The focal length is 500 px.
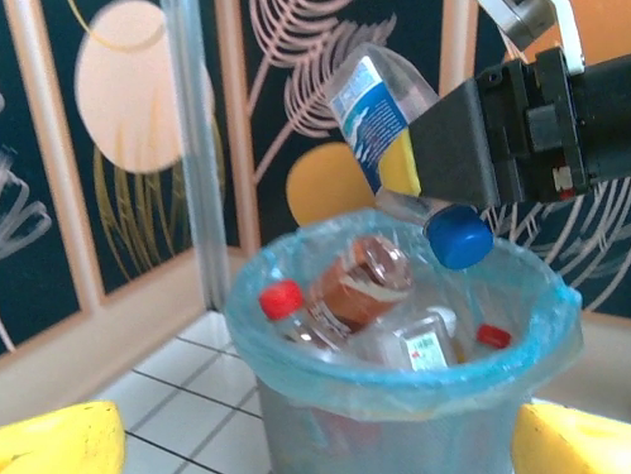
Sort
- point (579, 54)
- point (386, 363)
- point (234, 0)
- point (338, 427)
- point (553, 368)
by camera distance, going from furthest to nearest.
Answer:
point (234, 0), point (386, 363), point (338, 427), point (553, 368), point (579, 54)

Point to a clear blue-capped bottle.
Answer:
(378, 97)

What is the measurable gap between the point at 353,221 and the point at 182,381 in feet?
1.32

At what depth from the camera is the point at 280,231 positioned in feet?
2.86

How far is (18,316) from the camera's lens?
63.0cm

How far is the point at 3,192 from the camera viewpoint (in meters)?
0.59

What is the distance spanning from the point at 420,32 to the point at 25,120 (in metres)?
0.51

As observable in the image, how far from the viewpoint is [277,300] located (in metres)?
0.35

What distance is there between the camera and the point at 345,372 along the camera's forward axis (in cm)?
29.4

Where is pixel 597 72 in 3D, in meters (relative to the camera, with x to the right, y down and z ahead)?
(0.128, -0.075, 0.228)

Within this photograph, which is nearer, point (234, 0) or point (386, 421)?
point (386, 421)

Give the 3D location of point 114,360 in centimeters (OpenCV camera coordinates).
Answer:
(-32.0, 19.7, 78.5)

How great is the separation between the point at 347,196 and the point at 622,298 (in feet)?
1.32

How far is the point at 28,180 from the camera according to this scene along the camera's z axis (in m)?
0.62

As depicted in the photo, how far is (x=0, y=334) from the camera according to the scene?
0.61m

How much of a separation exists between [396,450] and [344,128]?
0.21 m

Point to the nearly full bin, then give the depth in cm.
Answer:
(378, 464), 33.5 cm

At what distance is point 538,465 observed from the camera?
0.278 ft

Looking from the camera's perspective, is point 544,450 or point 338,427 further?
point 338,427
